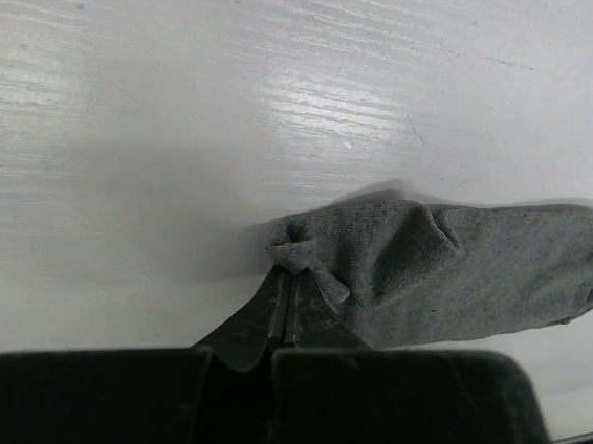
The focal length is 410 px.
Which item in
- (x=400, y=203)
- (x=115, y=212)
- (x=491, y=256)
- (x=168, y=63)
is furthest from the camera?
(x=491, y=256)

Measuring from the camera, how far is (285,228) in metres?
0.140

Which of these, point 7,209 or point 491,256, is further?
point 491,256

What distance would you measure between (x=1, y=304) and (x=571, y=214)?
8.64 inches

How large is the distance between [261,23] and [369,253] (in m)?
0.088

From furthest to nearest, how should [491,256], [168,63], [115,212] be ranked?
1. [491,256]
2. [115,212]
3. [168,63]

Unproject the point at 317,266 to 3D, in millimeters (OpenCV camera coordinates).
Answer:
(8, 16, 149)

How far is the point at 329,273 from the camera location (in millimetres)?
155

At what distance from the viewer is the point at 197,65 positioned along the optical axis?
104 mm

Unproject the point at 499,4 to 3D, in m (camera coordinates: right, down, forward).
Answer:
(0.057, -0.061, 0.113)

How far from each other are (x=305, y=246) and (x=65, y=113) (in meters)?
0.079

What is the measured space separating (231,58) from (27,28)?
0.144 feet

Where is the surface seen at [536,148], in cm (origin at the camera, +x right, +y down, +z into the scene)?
(8.9, -2.7, 14.9)

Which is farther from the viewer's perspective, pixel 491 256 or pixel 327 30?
pixel 491 256

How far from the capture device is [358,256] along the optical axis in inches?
5.99

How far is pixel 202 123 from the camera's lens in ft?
0.370

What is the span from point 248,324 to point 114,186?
5.9cm

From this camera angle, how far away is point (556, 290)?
0.202 metres

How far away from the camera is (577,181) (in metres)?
0.165

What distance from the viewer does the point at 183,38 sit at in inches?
3.90

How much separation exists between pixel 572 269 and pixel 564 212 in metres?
0.042

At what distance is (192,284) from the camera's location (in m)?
0.147

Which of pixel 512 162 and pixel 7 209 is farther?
pixel 512 162
